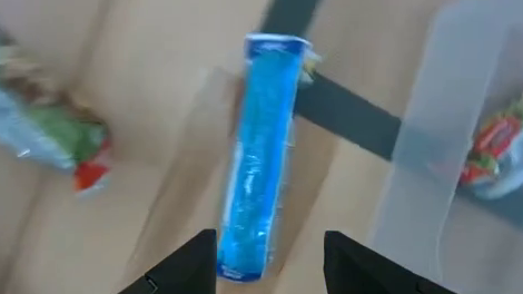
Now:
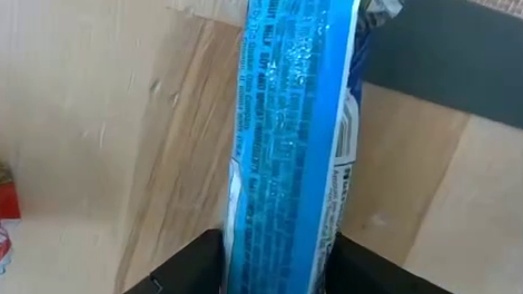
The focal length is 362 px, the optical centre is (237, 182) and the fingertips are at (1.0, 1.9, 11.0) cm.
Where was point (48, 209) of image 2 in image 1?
[130, 158]
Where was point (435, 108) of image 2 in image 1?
[326, 131]
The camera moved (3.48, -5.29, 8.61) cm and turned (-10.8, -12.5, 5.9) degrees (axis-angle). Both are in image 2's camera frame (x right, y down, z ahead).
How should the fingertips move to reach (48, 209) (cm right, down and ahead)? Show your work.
In image 1: (130, 158)
Lens distortion: small
Corrected for the turn = (130, 158) rotated by (10.8, 12.5, -5.9) degrees = (205, 97)
Parallax in x = 205 - 48 = 157 px
Pixels from centre = 205 - 237 = -32 px
Depth = (focal length · move right - pixels from centre · move ahead) / parallax = (362 · 3.48 - (-32) · 8.61) / 157 = (1259.76 - (-275.52)) / 157 = 1535.28 / 157 = 9.8 cm
Right of the camera = (x - centre x) · depth / focal length = (48 - 237) · 9.8 / 362 = -5.1 cm
Down from the camera = (y - centre y) · depth / focal length = (209 - 182) · 9.8 / 362 = 0.7 cm
From the fingertips = (right, down, depth) - fingertips = (-5.1, 0.7, 9.8) - (1.0, 1.9, 11.0) = (-6.1, -1.2, -1.2) cm
Would closing now pinch that exact spot? no
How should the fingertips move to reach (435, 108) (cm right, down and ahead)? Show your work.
In image 1: (326, 131)
Lens distortion: small
Corrected for the turn = (326, 131) rotated by (10.8, 12.5, -5.9) degrees = (413, 36)
Parallax in y = 36 - 108 = -72 px
Pixels from centre = 36 - 182 = -146 px
Depth = (focal length · move down - pixels from centre · move ahead) / parallax = (362 · (-5.29) - (-146) · 8.61) / (-72) = (-1914.98 - (-1257.06)) / (-72) = -657.92 / (-72) = 9.1 cm
Right of the camera = (x - centre x) · depth / focal length = (435 - 237) · 9.1 / 362 = 5.0 cm
Down from the camera = (y - centre y) · depth / focal length = (108 - 182) · 9.1 / 362 = -1.9 cm
From the fingertips = (right, down, depth) - fingertips = (5.0, -1.9, 9.1) - (1.0, 1.9, 11.0) = (4.0, -3.8, -1.9) cm
Would closing now pinch that exact spot? no
